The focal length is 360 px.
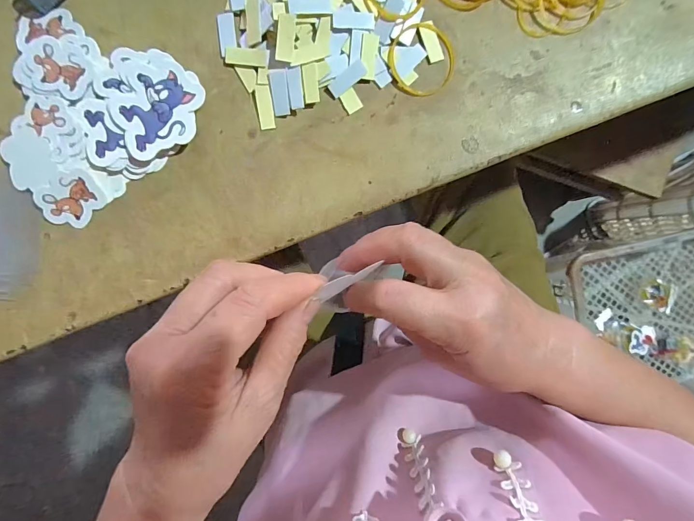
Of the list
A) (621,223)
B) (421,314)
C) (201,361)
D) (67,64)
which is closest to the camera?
(201,361)

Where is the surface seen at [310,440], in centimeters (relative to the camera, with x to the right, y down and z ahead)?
(-3.1, 15.1, 30.3)

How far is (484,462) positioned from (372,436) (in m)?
0.074

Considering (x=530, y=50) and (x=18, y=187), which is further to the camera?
(x=530, y=50)

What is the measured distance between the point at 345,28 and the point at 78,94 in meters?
0.178

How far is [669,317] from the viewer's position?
2.271 ft

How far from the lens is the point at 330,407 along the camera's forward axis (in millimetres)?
328

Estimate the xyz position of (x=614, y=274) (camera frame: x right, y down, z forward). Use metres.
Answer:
(0.514, 0.026, 0.691)

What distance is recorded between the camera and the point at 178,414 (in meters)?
0.149

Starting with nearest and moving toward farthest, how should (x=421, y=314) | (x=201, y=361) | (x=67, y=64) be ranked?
1. (x=201, y=361)
2. (x=421, y=314)
3. (x=67, y=64)

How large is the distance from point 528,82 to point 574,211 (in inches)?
35.01

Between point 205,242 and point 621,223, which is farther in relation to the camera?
point 621,223

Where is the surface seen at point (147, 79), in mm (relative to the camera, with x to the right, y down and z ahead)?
(-129, -116, 232)

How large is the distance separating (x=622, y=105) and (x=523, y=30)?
90 millimetres

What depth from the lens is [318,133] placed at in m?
0.252

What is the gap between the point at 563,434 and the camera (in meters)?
0.219

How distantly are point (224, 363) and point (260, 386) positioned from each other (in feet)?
0.098

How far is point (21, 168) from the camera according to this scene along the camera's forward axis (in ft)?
0.767

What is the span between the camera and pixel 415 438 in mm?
252

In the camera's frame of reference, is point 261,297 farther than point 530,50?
No

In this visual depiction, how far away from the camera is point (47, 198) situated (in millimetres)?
234

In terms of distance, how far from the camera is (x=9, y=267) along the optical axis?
9.43 inches

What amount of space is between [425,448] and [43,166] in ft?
1.014
